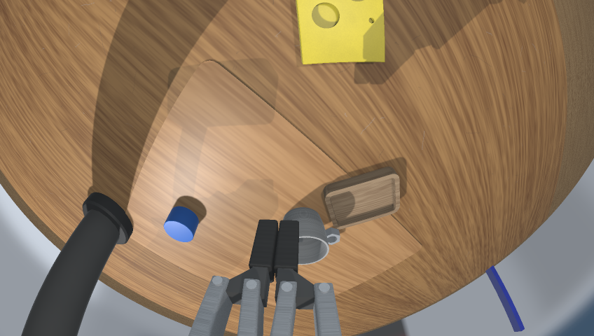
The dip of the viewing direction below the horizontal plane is 57°.
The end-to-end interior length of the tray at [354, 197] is 0.07 meters.
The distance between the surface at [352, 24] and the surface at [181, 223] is 0.24 meters.
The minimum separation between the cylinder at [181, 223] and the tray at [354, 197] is 0.15 meters.
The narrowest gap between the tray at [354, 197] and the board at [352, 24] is 0.10 meters.
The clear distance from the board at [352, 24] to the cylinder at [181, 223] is 0.20 meters.
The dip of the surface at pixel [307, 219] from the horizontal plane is 85°.
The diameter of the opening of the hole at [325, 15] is 0.02 meters.
